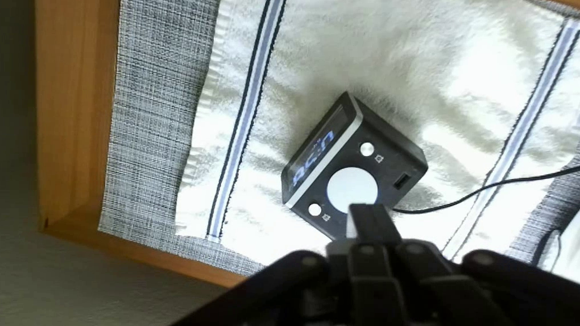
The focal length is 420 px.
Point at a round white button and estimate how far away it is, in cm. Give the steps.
Location: (351, 185)
Endpoints: (328, 196), (375, 180)
Size in the image = √((375 − 328)² + (196 − 180)²) = 50 px
Real size ≈ 3.8 cm
Distance from the camera = focal length × real size / size in the image = 420 × 3.8 / 50 = 31.9 cm
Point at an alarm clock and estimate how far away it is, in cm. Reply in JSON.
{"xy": [358, 164], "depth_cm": 31.5}
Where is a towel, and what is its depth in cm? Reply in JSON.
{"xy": [469, 64], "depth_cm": 33.5}
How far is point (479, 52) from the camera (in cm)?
32.9
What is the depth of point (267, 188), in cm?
40.4
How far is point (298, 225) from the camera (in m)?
0.411
